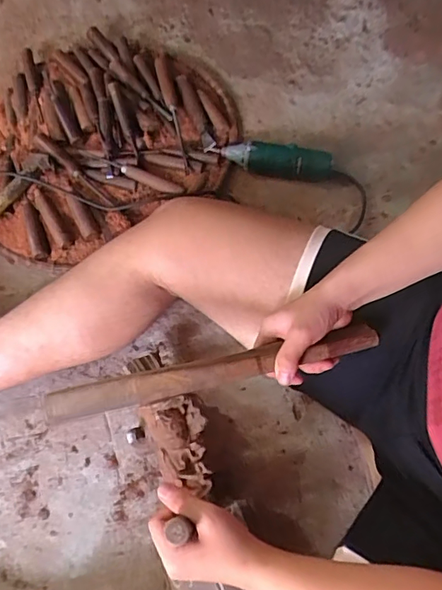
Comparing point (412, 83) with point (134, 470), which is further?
point (412, 83)

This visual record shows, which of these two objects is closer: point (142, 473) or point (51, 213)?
point (142, 473)

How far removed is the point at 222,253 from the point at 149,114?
42.7 cm

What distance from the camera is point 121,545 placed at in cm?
65.0

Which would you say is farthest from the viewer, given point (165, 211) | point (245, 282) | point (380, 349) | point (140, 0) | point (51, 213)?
point (140, 0)

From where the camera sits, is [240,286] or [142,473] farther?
[142,473]

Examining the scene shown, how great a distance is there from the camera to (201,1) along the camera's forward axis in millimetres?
999

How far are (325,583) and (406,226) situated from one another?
346mm

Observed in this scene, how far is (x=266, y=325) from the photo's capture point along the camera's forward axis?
0.54m

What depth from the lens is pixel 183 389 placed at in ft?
1.64

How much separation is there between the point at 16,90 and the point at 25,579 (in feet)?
2.64

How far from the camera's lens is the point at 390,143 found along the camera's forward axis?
84.7 centimetres

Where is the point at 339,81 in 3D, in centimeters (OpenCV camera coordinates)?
(21.8, -39.2, 90.0)

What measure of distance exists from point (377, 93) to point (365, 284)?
0.54 m

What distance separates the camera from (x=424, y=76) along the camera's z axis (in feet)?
2.88

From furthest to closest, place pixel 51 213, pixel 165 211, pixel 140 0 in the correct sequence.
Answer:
pixel 140 0, pixel 51 213, pixel 165 211

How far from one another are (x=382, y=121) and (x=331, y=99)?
0.329 feet

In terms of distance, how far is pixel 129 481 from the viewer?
0.68 meters

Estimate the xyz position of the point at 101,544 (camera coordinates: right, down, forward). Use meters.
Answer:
(-0.160, 0.333, 0.653)

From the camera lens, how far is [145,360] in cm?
69.5

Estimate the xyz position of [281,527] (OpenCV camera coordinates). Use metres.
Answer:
(0.078, 0.299, 0.630)

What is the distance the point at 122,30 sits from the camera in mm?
1044

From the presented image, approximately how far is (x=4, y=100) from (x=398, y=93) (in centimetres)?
72.2
